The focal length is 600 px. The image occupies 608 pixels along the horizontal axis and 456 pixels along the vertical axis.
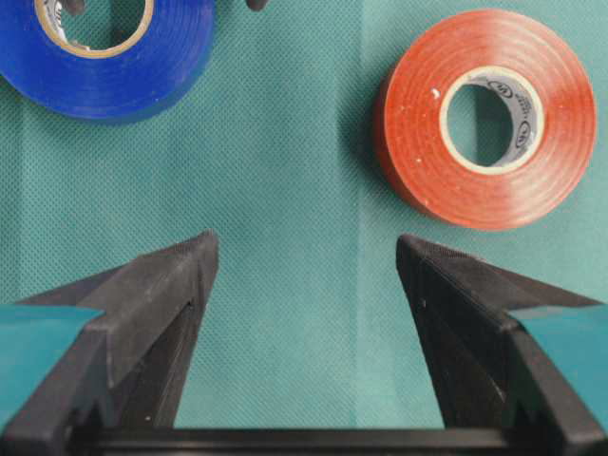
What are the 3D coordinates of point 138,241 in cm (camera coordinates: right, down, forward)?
(-5.4, 0.6, 21.0)

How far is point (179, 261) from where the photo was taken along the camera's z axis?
0.131 meters

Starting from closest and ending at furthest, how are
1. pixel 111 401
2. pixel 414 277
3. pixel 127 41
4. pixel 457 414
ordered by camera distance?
pixel 111 401 < pixel 457 414 < pixel 414 277 < pixel 127 41

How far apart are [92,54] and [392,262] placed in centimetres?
12.4

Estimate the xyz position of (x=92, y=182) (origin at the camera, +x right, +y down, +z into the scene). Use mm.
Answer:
(-70, -14, 209)

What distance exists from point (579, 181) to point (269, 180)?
0.117m

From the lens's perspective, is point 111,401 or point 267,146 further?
point 267,146

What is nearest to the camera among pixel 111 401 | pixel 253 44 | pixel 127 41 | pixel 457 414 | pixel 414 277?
pixel 111 401

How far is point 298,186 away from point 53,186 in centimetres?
8.5

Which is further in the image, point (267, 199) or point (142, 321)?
point (267, 199)

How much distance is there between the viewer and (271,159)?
215mm

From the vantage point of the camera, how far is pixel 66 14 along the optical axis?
20.6 cm

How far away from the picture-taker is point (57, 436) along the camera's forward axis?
0.077 m

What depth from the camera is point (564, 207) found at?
226mm

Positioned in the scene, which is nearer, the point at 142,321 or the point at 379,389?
the point at 142,321

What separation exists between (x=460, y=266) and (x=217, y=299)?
0.106 m

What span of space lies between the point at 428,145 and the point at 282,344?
8.6cm

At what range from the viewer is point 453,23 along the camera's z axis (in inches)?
7.93

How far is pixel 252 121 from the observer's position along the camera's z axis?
21.4 centimetres

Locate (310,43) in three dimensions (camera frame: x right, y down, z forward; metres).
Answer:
(0.006, -0.065, 0.216)

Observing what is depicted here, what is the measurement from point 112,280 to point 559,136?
0.524 ft

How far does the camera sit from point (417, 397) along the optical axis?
0.221m

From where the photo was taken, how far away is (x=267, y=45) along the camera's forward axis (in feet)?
0.703
